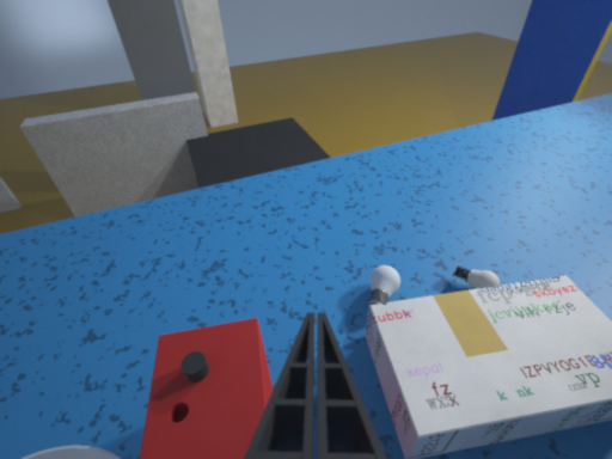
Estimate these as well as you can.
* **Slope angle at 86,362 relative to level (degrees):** 0 degrees
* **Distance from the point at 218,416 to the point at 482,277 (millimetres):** 222 millimeters
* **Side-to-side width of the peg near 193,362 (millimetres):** 11 millimeters
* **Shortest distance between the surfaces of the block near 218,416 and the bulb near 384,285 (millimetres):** 89 millimeters
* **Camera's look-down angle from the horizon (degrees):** 41 degrees
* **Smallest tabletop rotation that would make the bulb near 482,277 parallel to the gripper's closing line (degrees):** 34 degrees
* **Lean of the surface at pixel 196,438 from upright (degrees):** 90 degrees
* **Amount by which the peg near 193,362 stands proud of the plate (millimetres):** 8 millimeters
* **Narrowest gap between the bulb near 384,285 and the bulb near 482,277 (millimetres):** 47 millimeters
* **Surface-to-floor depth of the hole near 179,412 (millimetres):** 9 millimeters
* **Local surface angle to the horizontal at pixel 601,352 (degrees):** 0 degrees
